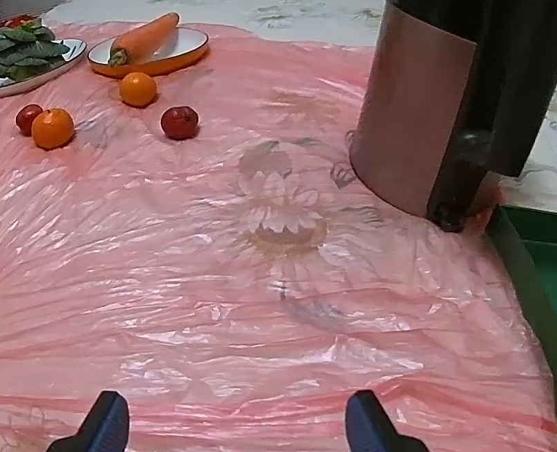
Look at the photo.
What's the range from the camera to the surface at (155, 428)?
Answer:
17.1 cm
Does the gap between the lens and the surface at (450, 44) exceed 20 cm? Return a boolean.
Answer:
True
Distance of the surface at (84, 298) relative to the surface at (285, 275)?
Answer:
12.4 cm
